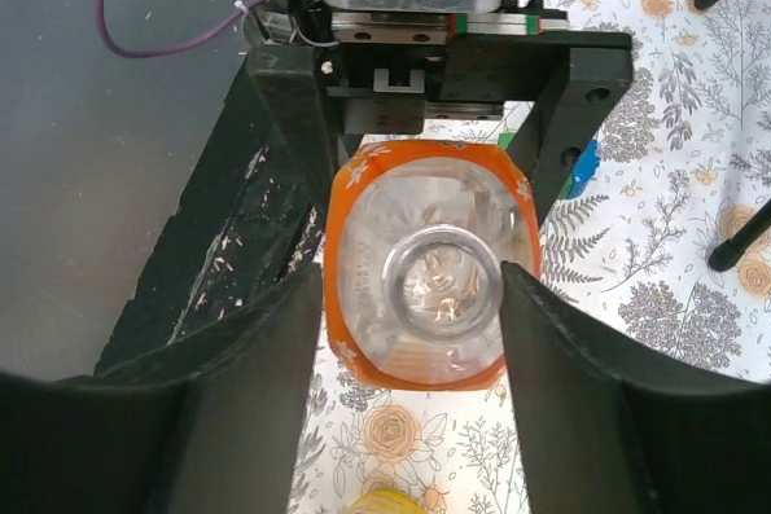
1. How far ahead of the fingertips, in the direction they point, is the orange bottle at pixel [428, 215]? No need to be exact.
1 inch.
